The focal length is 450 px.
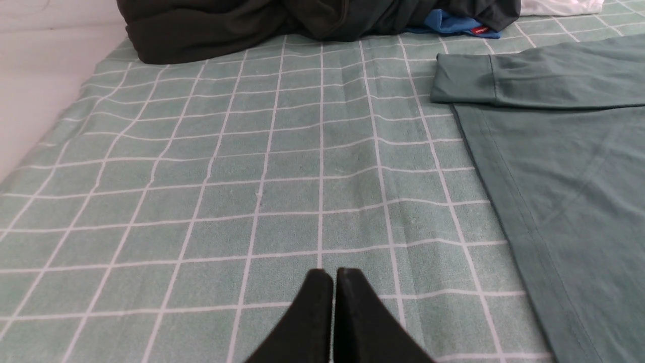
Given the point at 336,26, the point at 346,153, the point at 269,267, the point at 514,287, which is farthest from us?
the point at 336,26

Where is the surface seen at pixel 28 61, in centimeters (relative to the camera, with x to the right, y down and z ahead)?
(-43.0, -18.3, 66.3)

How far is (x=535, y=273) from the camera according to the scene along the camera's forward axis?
27.1 cm

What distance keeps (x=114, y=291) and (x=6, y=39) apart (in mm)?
669

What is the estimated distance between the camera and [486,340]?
0.241 m

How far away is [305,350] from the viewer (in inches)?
3.05

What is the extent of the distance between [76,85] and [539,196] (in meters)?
0.553

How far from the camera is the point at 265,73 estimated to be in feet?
1.704

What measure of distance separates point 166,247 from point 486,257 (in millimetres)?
214

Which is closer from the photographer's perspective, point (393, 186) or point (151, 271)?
point (151, 271)

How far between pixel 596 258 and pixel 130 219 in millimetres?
319

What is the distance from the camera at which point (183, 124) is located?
44.6 cm

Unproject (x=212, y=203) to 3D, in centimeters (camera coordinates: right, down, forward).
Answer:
(-8.6, 1.3, 35.0)

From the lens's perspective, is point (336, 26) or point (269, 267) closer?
point (269, 267)

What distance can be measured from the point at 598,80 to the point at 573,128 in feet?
0.279

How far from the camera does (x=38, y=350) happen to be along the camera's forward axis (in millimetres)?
263

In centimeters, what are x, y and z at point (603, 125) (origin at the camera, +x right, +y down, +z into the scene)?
(22.9, -5.0, 37.5)

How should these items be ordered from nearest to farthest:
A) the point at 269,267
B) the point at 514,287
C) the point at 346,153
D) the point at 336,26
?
the point at 514,287, the point at 269,267, the point at 346,153, the point at 336,26

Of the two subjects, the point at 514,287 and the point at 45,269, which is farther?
the point at 45,269

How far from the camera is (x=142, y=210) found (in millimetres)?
351

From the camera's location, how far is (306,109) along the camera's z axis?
1.472 feet

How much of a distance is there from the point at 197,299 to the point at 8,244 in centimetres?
16.6

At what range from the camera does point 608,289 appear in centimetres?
25.8
